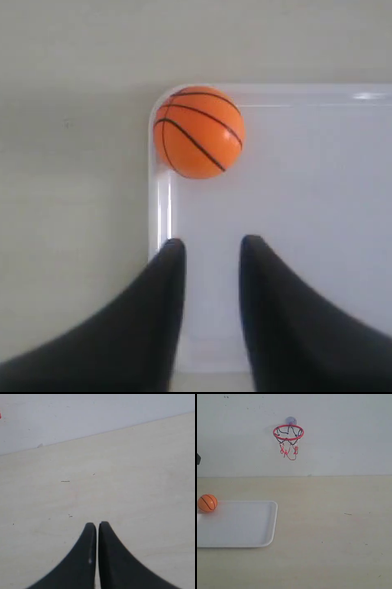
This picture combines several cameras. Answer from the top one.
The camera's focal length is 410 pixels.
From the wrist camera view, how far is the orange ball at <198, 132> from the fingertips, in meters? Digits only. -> 0.134
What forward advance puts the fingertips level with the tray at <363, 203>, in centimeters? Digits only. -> 17.5
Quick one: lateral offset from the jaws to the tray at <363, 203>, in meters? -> right by 0.110
